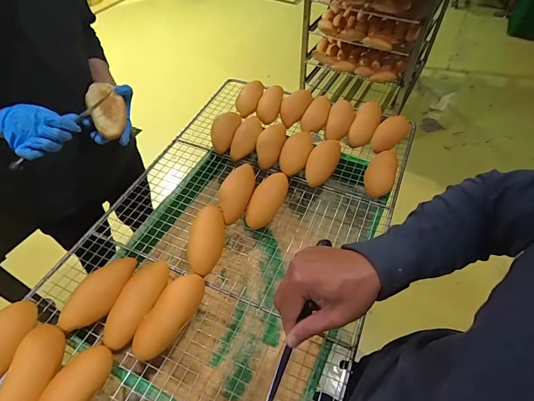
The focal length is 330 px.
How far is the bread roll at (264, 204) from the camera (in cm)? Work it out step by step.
Endpoints: (282, 173), (249, 228)
Real size ~ 13.3 cm
Size in the image = sqrt((282 - 249)**2 + (228 - 173)**2) = 64 px
Distance = focal length * real size / size in the image = 330 * 13.3 / 64 = 68.6 cm
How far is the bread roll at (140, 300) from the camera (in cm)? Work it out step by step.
Endpoints: (161, 261), (106, 346)
Real size ~ 16.2 cm
Size in the image = sqrt((161 - 106)**2 + (346 - 261)**2) = 101 px
Distance = focal length * real size / size in the image = 330 * 16.2 / 101 = 52.9 cm
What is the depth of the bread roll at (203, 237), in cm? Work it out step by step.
Endpoints: (215, 205), (197, 274)
Real size ~ 13.4 cm
Size in the image = sqrt((215 - 197)**2 + (274 - 205)**2) = 71 px
Distance = focal length * real size / size in the image = 330 * 13.4 / 71 = 62.3 cm
